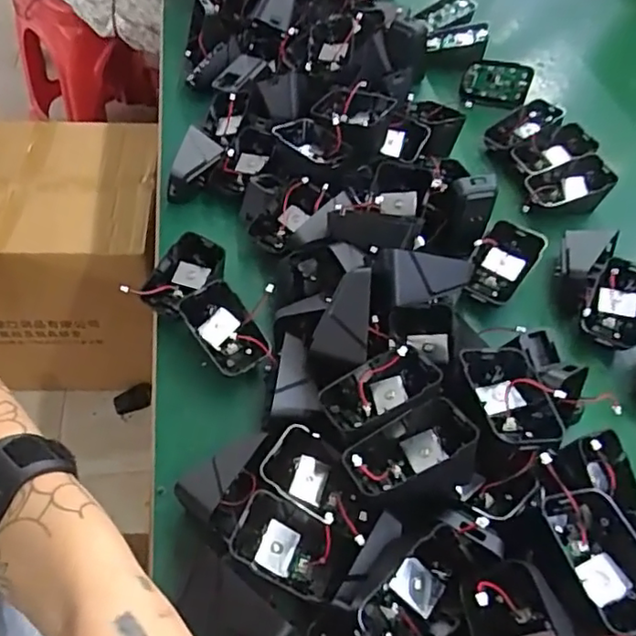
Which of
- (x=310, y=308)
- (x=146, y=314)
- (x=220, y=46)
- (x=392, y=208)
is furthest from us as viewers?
(x=146, y=314)

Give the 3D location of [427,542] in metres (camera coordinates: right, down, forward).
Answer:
(0.055, 0.115, 0.310)

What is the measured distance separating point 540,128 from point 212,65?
0.35 metres

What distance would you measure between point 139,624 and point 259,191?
15.18 inches

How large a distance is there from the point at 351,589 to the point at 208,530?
0.280ft

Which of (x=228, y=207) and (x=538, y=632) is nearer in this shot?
(x=538, y=632)

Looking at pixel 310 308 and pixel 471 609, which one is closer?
pixel 471 609

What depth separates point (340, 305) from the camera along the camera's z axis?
15.75 inches

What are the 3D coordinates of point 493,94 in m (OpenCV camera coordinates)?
(0.190, -0.244, 0.702)

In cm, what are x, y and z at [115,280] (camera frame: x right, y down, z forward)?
(-33.6, -6.2, 97.5)

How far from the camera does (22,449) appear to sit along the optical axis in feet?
0.92

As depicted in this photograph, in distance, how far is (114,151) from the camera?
1138 millimetres

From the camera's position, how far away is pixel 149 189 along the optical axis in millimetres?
1076

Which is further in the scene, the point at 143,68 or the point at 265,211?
the point at 143,68

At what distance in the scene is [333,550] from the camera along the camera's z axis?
351mm

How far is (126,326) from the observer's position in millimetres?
1083

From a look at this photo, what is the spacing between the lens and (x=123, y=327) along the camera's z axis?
1.09m

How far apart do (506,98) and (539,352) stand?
373mm

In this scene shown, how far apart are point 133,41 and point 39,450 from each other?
1270 millimetres

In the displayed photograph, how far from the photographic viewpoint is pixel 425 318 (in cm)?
40.2

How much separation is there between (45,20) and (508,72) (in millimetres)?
1158

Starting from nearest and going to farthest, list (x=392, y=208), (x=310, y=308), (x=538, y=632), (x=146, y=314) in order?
(x=538, y=632), (x=310, y=308), (x=392, y=208), (x=146, y=314)

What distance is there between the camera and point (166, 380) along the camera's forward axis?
17.08 inches
